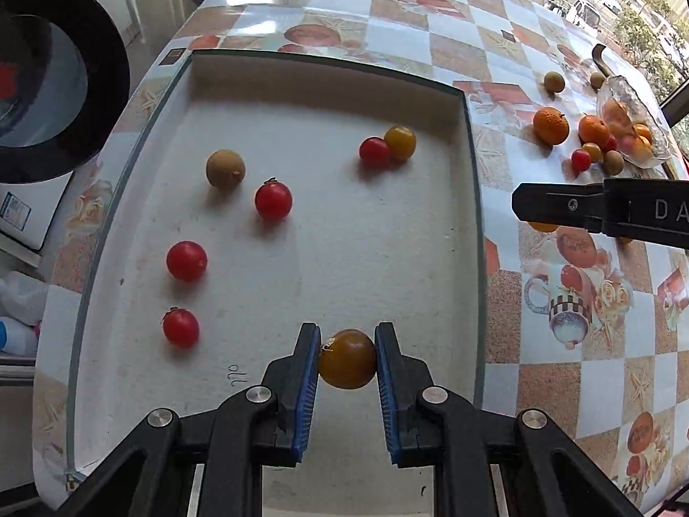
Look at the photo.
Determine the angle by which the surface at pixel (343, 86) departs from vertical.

Roughly 14°

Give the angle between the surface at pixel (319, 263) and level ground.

Roughly 2°

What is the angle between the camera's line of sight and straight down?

Roughly 18°

